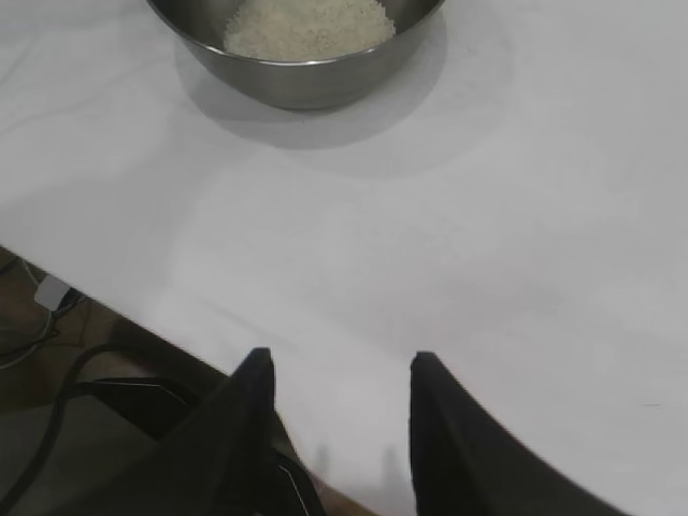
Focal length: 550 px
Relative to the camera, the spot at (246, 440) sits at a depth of 9.1 cm.
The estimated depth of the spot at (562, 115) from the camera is 33.3 cm.
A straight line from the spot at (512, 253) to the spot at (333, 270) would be 9.6 cm long.
